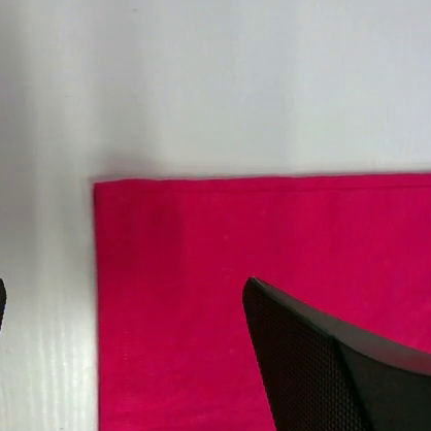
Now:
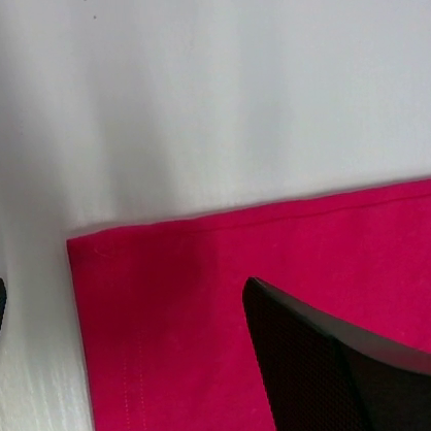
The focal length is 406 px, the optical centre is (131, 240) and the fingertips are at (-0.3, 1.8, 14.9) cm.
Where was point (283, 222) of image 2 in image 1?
[271, 194]
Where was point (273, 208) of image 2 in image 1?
[265, 181]
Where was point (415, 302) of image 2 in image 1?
[379, 279]
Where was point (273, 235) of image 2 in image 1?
[262, 204]
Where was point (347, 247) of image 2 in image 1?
[324, 224]
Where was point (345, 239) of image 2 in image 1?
[323, 216]
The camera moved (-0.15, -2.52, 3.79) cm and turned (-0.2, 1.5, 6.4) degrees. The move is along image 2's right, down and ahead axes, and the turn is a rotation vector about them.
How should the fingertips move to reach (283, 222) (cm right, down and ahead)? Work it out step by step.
Match in image 1: (271, 194)
Lens distortion: small
With the camera's turn undone = (271, 194) rotated by (0.2, -1.5, -6.4) degrees = (253, 178)
Disparity in y = 178 − 222 = -44 px
Pixels from centre = 178 − 240 = -62 px
Depth = (focal length × move down − pixels from centre × move ahead) / disparity = (406 × (-2.52) − (-62) × 3.79) / (-44) = (-1023.12 − (-234.98)) / (-44) = -788.14 / (-44) = 17.9 cm
Right of the camera = (x − centre x) × depth / focal length = (283 − 131) × 17.9 / 406 = 6.7 cm
Down from the camera = (y − centre y) × depth / focal length = (222 − 240) × 17.9 / 406 = -0.8 cm
From the fingertips = (right, down, depth) − fingertips = (6.7, -0.8, 17.9) − (-0.3, 1.8, 14.9) = (7.0, -2.6, 3.0) cm
Between the fingers? no
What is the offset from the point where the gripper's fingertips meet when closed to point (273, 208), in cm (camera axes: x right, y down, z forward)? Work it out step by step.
Match in image 1: (265, 181)
Lens distortion: small
With the camera's turn undone = (265, 181) rotated by (0.2, -1.5, -6.4) degrees = (246, 166)
Disparity in y = 166 − 208 = -42 px
Pixels from centre = 166 − 240 = -74 px
Depth = (focal length × move down − pixels from centre × move ahead) / disparity = (406 × (-2.52) − (-74) × 3.79) / (-42) = (-1023.12 − (-280.46)) / (-42) = -742.66 / (-42) = 17.7 cm
Right of the camera = (x − centre x) × depth / focal length = (273 − 131) × 17.7 / 406 = 6.2 cm
Down from the camera = (y − centre y) × depth / focal length = (208 − 240) × 17.7 / 406 = -1.4 cm
From the fingertips = (right, down, depth) − fingertips = (6.2, -1.4, 17.7) − (-0.3, 1.8, 14.9) = (6.5, -3.2, 2.8) cm
Between the fingers? no
